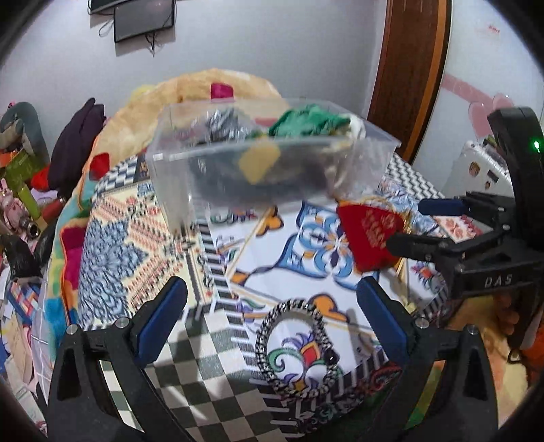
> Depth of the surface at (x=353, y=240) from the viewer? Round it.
18 cm
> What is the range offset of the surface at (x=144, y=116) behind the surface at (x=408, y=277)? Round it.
37 cm
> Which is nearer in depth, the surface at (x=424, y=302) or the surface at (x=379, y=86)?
the surface at (x=424, y=302)
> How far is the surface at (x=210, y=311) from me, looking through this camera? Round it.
13 cm
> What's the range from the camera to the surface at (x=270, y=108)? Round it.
29 cm
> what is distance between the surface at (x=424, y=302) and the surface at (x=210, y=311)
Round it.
18 cm
